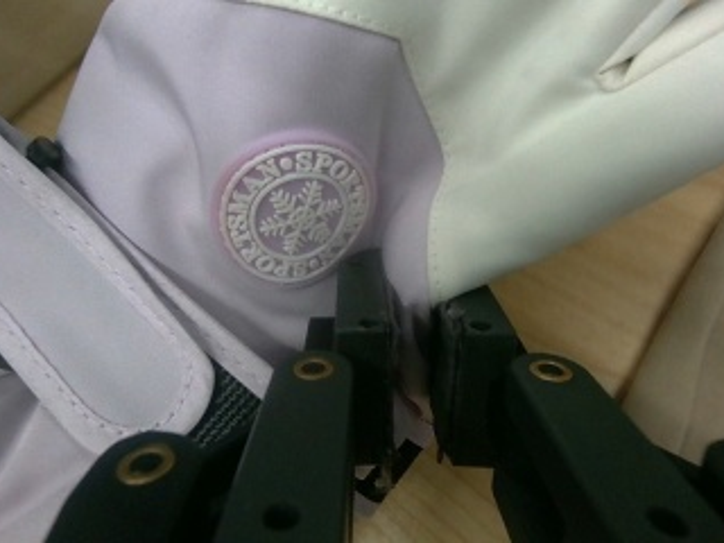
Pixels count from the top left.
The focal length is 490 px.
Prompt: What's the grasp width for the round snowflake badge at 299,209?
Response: 24 mm

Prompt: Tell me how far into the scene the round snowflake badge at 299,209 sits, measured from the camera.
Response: 77 mm

